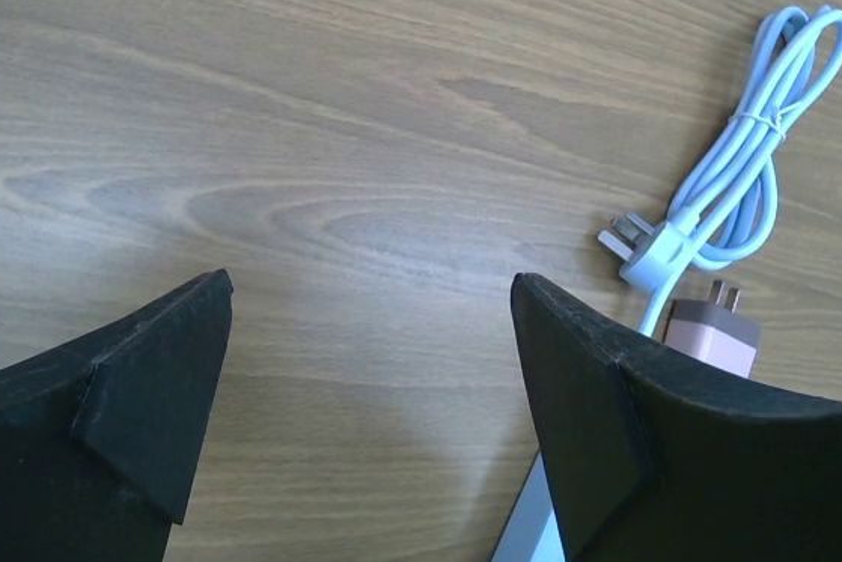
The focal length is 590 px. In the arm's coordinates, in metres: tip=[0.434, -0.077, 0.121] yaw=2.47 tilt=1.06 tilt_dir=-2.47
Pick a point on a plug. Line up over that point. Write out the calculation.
Plug: pixel (710, 332)
Going straight down, the gripper lands at: (289, 290)
Error right in the image ~ 0.210 m
Error up in the image ~ -0.023 m
Image right, in the arm's axes = (cos(yaw), sin(yaw)) = (cos(2.47), sin(2.47)) = (-0.783, 0.622)
Image up, in the arm's axes = (-sin(yaw), cos(yaw)) = (-0.622, -0.783)
Move = error right * image right + error up * image up = 0.210 * (-0.783, 0.622) + (-0.023) * (-0.622, -0.783) = (-0.150, 0.149) m
Goal = tip + move = (0.434, -0.077) + (-0.150, 0.149) = (0.284, 0.072) m
Length of the move = sqrt((-0.150)**2 + 0.149**2) = 0.211 m
Lined up before the move (within 0.02 m)? 0.211 >= 0.02, so no
